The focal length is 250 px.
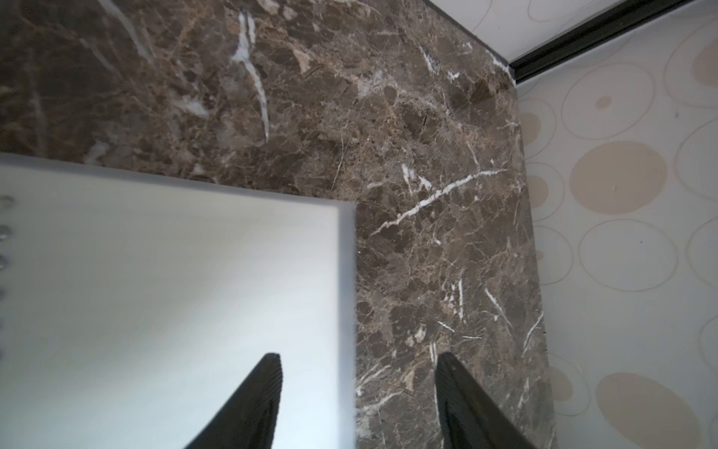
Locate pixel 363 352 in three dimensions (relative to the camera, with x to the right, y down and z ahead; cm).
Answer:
(0.5, 8.7, 18.3)

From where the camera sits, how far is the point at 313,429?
0.504 feet

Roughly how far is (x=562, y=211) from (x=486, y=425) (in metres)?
0.508

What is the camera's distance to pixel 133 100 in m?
0.116

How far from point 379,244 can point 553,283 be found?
1.433ft

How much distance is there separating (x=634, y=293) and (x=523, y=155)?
0.840 ft

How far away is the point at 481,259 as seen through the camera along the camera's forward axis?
0.984 ft

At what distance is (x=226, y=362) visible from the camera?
0.128 m

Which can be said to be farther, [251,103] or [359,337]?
[359,337]

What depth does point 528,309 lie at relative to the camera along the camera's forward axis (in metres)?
0.372

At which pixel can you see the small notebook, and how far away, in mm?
(174, 292), 118 mm

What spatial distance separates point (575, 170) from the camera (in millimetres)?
425

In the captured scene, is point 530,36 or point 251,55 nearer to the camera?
point 251,55

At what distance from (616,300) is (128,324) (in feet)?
1.939

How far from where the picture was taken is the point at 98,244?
0.105 metres

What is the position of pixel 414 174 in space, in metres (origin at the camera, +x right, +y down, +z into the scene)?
(0.055, -0.044, 0.236)

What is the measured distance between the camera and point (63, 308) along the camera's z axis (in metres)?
0.097

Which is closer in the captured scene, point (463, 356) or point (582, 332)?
point (463, 356)
